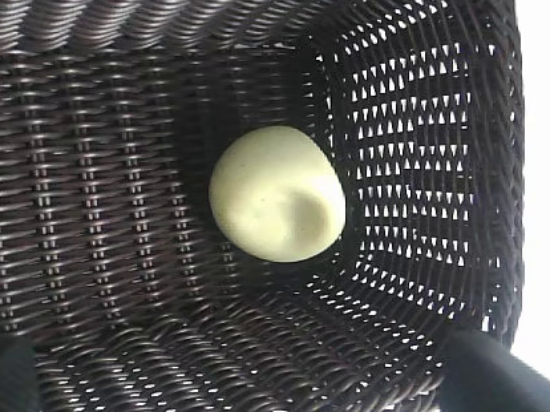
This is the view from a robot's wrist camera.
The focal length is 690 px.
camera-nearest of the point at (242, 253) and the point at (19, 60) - The point at (19, 60)
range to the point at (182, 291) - 32 centimeters
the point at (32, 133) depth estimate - 27 centimeters
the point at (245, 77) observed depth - 33 centimeters
